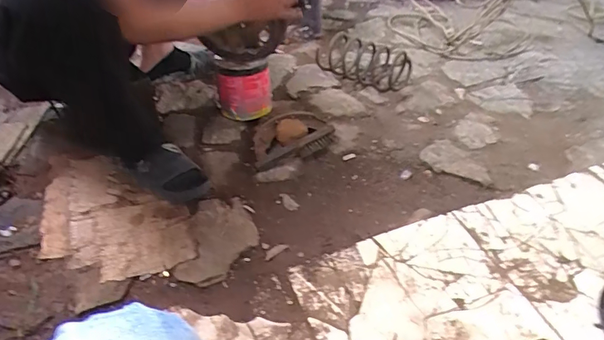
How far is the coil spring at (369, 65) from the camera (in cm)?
139.2
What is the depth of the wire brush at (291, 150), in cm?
112.0
